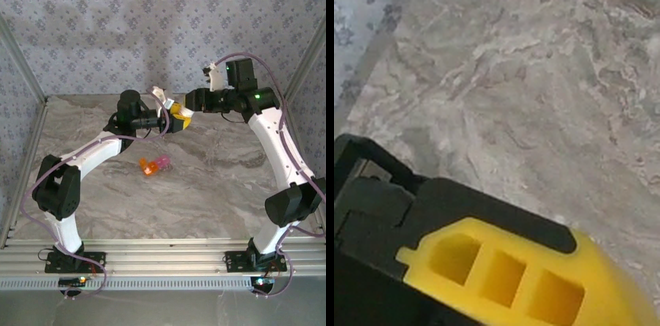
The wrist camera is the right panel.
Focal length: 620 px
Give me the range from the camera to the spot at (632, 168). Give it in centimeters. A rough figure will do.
The depth is 49 cm.
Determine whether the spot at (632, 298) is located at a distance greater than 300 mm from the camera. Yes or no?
no
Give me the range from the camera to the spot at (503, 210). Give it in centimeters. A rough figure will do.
It's 14 cm away.
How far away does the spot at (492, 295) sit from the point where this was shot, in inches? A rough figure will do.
Roughly 5 in from the viewpoint.
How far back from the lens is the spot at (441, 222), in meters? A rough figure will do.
Close to 0.14 m.
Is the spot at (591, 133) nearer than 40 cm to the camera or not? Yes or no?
no
